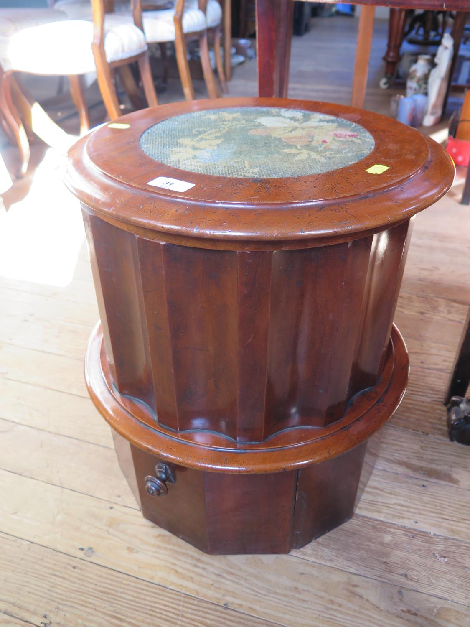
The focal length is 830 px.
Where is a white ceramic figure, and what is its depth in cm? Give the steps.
Position in the image: (438, 81)
Endpoints: (429, 125), (448, 33)
Apparent size = sqrt((448 - 429)^2 + (125 - 33)^2) = 94 px
Physical size ≈ 29.9 cm
Depth = focal length * physical size / apparent size = 830 * 29.9 / 94 = 264.0 cm
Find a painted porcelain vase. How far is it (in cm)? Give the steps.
Position in the image: (418, 76)
Endpoints: (412, 95), (426, 54)
Apparent size = sqrt((426 - 412)^2 + (95 - 54)^2) = 43 px
Physical size ≈ 14.1 cm
Depth = focal length * physical size / apparent size = 830 * 14.1 / 43 = 272.2 cm
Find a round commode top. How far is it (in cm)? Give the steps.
Position in the image: (257, 170)
Endpoints: (69, 170), (451, 173)
Apparent size = sqrt((451 - 69)^2 + (173 - 170)^2) = 382 px
Physical size ≈ 43.7 cm
Depth = focal length * physical size / apparent size = 830 * 43.7 / 382 = 95.0 cm
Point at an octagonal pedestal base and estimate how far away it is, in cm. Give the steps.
Position in the image: (245, 475)
Endpoints: (123, 470), (371, 467)
Apparent size = sqrt((371 - 123)^2 + (470 - 467)^2) = 248 px
Physical size ≈ 32.1 cm
Depth = focal length * physical size / apparent size = 830 * 32.1 / 248 = 107.4 cm
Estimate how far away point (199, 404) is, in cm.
100.1
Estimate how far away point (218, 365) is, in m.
0.959
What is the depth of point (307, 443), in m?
1.011
